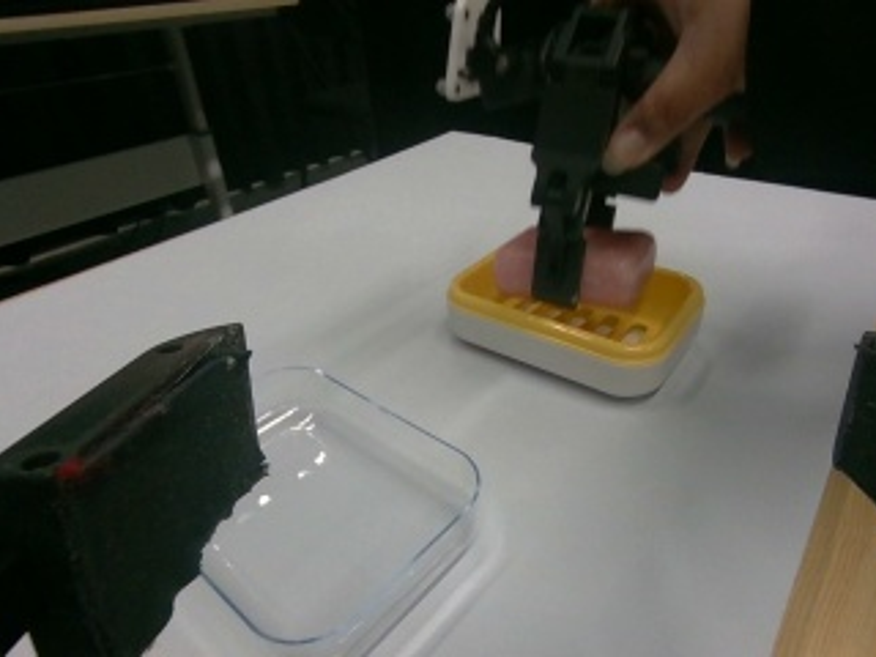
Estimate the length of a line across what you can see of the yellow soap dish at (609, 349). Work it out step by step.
Physical size ≈ 13.0 cm
Opposite edges: (450, 317), (691, 336)
Size in the image = √((691 - 450)² + (336 - 317)²) = 242 px
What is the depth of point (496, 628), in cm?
20.7
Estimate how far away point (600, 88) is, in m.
0.246
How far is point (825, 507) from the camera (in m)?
0.248
